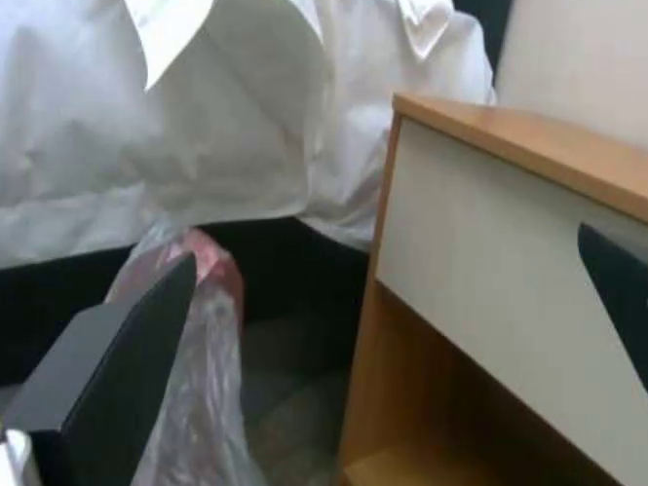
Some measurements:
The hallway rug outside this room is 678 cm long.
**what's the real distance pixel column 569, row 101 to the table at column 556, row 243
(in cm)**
roughly 39.5 cm

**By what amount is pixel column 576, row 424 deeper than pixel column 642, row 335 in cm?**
About 29.0 cm.

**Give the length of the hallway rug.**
678 cm

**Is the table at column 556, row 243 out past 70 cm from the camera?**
No

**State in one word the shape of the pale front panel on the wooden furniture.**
Rectangular

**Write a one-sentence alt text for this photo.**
A wooden cabinet with a pale front panel stands near a clear plastic bag and draped white sheeting, seen between dark gripper fingers.

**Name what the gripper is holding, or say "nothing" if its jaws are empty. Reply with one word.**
Nothing

